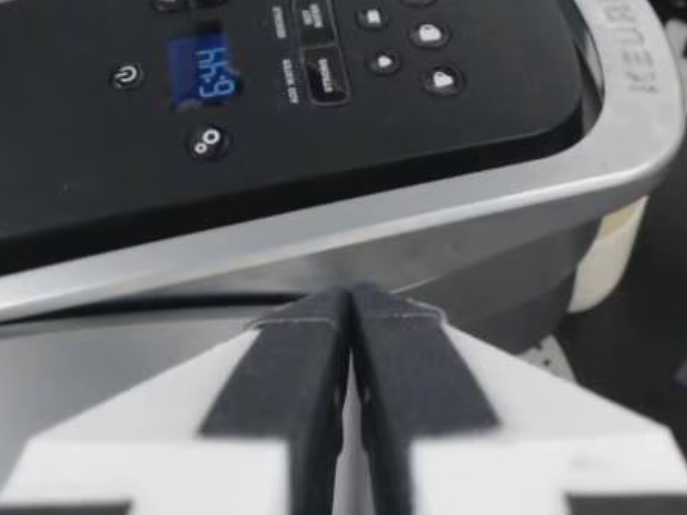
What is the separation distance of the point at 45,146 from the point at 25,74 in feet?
0.09

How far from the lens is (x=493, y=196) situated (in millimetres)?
228

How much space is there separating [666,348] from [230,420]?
0.47m

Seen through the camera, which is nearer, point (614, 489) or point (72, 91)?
point (614, 489)

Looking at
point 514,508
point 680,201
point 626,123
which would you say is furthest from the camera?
point 680,201

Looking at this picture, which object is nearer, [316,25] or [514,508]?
[514,508]

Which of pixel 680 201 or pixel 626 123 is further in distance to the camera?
pixel 680 201

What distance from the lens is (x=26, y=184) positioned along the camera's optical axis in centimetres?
23.4

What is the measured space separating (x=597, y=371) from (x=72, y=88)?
0.34m

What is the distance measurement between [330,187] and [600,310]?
1.073 feet

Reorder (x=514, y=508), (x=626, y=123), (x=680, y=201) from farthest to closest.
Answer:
1. (x=680, y=201)
2. (x=626, y=123)
3. (x=514, y=508)

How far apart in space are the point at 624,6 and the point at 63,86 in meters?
0.15

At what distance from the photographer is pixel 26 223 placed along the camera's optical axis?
0.23 metres

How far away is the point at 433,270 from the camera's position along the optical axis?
0.24 meters

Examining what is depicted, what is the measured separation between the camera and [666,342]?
0.51 metres

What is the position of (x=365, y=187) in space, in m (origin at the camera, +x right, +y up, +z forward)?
(0.005, 0.016, 0.231)

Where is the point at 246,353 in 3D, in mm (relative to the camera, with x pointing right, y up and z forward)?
(-9, -9, 93)

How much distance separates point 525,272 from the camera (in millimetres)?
261

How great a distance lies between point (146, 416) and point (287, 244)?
0.497 feet

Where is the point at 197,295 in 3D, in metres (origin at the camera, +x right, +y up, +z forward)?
(-0.035, -0.009, 0.232)

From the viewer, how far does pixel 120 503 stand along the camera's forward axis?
61mm

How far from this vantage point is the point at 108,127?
0.785 feet

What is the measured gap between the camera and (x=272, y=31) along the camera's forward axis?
9.87 inches
